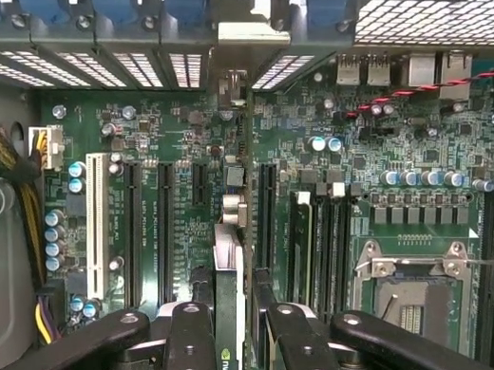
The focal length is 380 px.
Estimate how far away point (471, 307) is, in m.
0.237
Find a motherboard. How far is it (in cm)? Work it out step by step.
Pixel: (369, 207)
Opposite edges: (45, 181), (486, 210)
Apparent span = sqrt((486 - 45)^2 + (210 - 181)^2) = 442 px
Actual span ≈ 27.6 cm
Distance = focal length * actual span / apparent span = 380 * 27.6 / 442 = 23.7 cm
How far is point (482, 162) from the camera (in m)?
0.232
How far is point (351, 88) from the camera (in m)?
0.225
